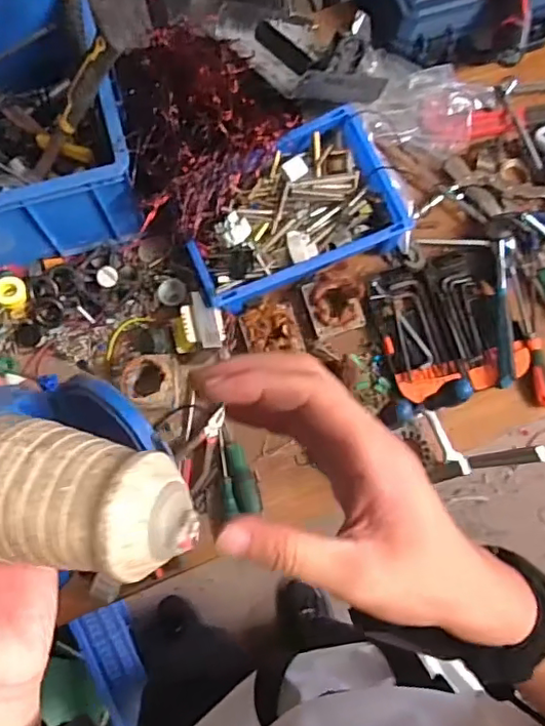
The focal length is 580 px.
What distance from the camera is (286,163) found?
866mm

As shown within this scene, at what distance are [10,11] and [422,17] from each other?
643mm

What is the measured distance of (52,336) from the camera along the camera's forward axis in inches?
34.98

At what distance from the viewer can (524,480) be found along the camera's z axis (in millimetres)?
1592

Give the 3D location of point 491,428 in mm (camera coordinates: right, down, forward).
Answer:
(340, 104, 904)

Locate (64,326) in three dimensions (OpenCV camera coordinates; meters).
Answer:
(-0.323, -0.054, 0.890)

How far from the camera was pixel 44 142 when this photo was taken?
884 millimetres

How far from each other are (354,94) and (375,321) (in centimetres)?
37.8

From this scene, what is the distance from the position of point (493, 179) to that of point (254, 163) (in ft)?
1.324

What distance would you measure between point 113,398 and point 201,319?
593 millimetres

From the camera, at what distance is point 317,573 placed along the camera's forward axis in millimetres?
216

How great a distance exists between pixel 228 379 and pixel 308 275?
64.7cm

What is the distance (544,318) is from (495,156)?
11.12 inches

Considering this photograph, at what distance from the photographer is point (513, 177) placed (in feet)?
3.218

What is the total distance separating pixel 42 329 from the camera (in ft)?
2.915

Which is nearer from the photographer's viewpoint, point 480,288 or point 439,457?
point 439,457

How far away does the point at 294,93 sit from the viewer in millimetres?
837

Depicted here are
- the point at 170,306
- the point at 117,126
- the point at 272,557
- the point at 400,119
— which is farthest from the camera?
the point at 400,119

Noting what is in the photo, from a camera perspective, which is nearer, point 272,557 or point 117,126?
point 272,557

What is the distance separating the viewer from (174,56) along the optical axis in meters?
0.791

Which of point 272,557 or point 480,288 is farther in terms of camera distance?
point 480,288

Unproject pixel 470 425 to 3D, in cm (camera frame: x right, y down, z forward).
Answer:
(31.0, 10.0, 90.9)

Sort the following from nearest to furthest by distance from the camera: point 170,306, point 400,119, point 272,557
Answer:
point 272,557
point 170,306
point 400,119
